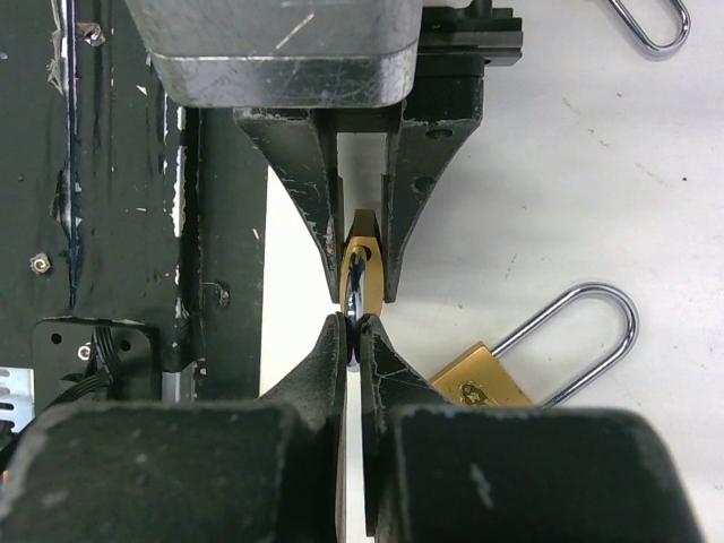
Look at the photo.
Of pixel (559, 44) and pixel (242, 80), which one is farther from the camera?
Pixel (559, 44).
what is distance between pixel (705, 104) and pixel (242, 80)
237 mm.
Which is closer: pixel (705, 104), pixel (364, 387)?
Pixel (364, 387).
How far is pixel (636, 48) located from pixel (364, 387)?
220 mm.
What distance separates pixel (636, 48) from the camera?
208 mm.
Distance from camera to pixel (129, 380): does it exceed 100 mm?
Yes.
What's the distance from my viewpoint to pixel (292, 399)?
79 mm.
